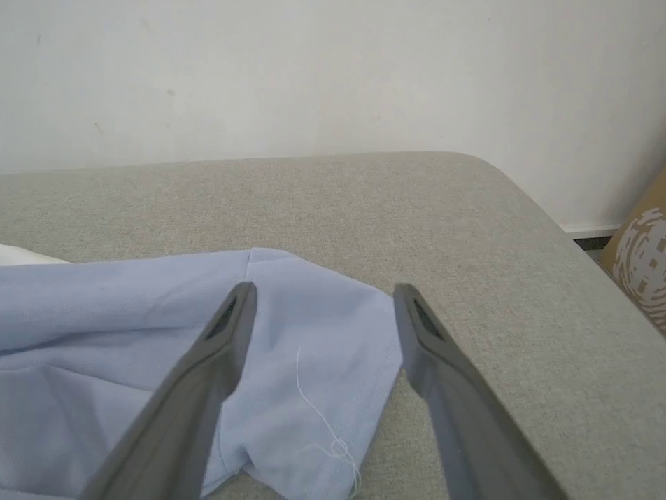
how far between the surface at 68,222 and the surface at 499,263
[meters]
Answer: The distance is about 0.394 m.
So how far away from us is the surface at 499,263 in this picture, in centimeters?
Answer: Roughly 30.2 cm.
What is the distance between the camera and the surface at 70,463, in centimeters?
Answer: About 16.4 cm from the camera.
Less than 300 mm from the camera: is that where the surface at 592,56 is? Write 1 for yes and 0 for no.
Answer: 0
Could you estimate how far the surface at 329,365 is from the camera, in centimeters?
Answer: It's about 21.9 cm away.
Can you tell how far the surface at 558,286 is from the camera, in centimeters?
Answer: Roughly 28.9 cm.
